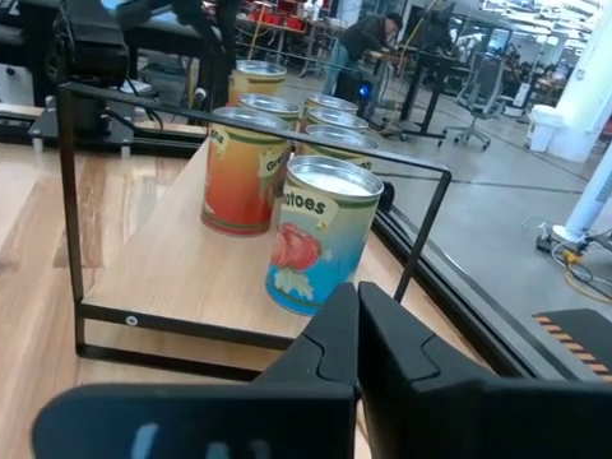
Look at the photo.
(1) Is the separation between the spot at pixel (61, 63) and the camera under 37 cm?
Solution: No
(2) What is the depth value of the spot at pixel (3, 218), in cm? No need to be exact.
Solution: About 41 cm.
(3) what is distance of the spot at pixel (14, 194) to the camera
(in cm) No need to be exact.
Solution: It's about 45 cm away.
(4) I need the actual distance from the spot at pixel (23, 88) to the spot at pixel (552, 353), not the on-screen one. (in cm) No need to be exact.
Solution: Around 214 cm, point to point.
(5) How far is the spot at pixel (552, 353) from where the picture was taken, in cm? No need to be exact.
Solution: It's about 180 cm away.
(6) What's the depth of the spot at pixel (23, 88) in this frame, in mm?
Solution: It's 941 mm away.
